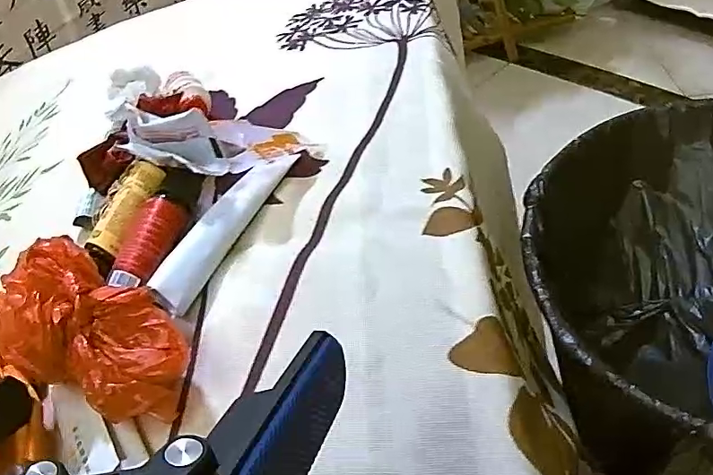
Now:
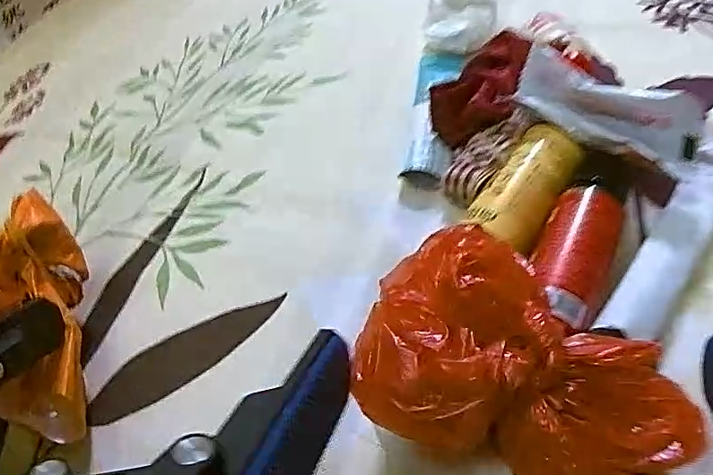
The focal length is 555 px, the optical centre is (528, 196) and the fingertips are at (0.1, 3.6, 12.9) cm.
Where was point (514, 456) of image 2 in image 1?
[81, 381]
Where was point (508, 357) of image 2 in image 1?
[54, 306]
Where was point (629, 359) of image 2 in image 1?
[135, 299]
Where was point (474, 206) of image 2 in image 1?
[94, 230]
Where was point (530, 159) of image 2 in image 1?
[126, 188]
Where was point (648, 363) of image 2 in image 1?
[147, 299]
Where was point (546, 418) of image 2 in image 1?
[82, 346]
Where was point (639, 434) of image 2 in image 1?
[141, 349]
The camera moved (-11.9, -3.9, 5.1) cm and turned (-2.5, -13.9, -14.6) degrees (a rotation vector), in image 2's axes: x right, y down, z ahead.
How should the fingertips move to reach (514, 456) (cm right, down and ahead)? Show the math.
Same point in image 1: (81, 381)
Lens distortion: too large to triangulate
Depth by eye ≈ 11.4 cm
Right of the camera ≈ -0.3 cm
Down from the camera ≈ 5.8 cm
Offset = (right, down, depth) - fingertips = (-0.3, 5.8, 11.4) - (0.1, 3.6, 12.9) = (-0.4, 2.2, -1.5) cm
Would closing now pinch that exact spot? maybe
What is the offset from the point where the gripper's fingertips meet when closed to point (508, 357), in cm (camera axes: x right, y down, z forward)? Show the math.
Same point in image 1: (54, 306)
Lens distortion: too large to triangulate
Depth by eye ≈ 11.1 cm
Right of the camera = (x - centre x) * depth / focal length = (508 - 528) * 11.1 / 555 = -0.4 cm
Down from the camera = (y - centre y) * depth / focal length = (357 - 196) * 11.1 / 555 = 3.2 cm
Offset = (right, down, depth) - fingertips = (-0.4, 3.2, 11.1) - (0.1, 3.6, 12.9) = (-0.5, -0.4, -1.8) cm
Would closing now pinch that exact spot? yes
